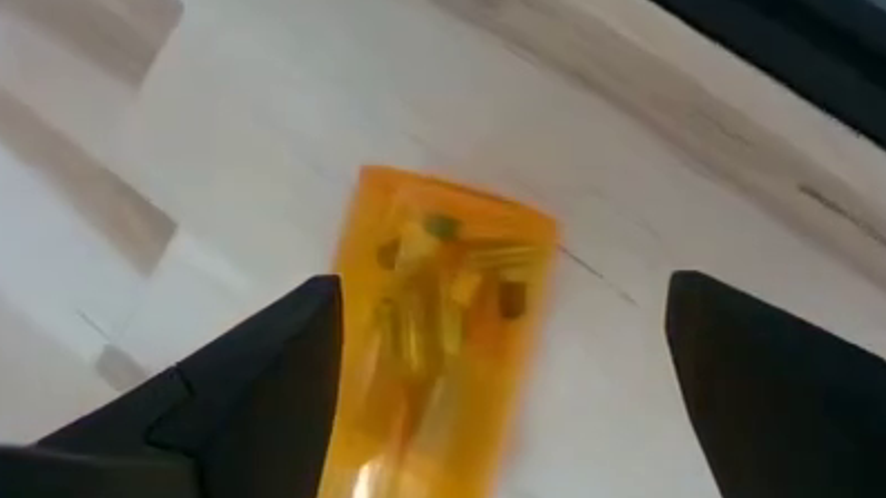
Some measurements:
[request] Is the larger orange bottle @ (427,358) within 50 millimetres of the gripper's line of approach?
[reply] Yes
[request] Suppose you drive the end effector forward by 11 millimetres. Would you still come up short of the larger orange bottle @ (427,358)?
[reply] Yes
